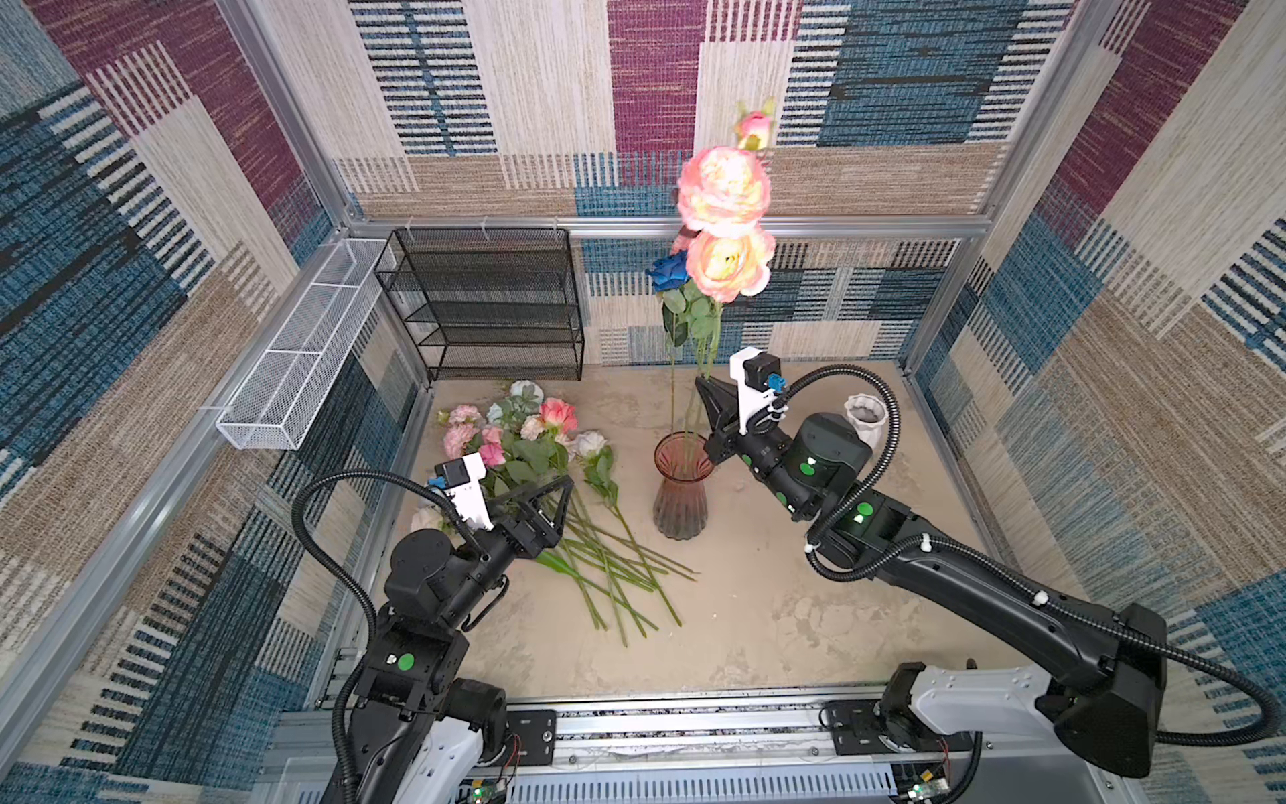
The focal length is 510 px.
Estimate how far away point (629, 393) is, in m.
1.192
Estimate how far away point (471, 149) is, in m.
0.866
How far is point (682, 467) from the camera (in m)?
0.855
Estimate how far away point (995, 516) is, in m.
0.994
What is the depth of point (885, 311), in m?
1.182
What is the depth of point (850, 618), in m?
0.856
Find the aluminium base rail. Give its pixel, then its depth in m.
(763, 742), 0.741 m
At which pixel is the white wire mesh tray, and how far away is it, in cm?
(322, 322), 83.4 cm
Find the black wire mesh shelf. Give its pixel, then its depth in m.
(479, 304), 1.127 m
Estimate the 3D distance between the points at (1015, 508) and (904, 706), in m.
0.504
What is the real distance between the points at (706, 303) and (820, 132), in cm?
39.6
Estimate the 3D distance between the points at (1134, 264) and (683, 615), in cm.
83.0
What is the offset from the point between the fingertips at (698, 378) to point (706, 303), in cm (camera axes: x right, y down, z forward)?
2.2, -12.0, 10.6
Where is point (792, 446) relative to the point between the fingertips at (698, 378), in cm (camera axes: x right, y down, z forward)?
8.0, 7.8, -13.8
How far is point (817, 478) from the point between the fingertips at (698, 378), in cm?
21.1
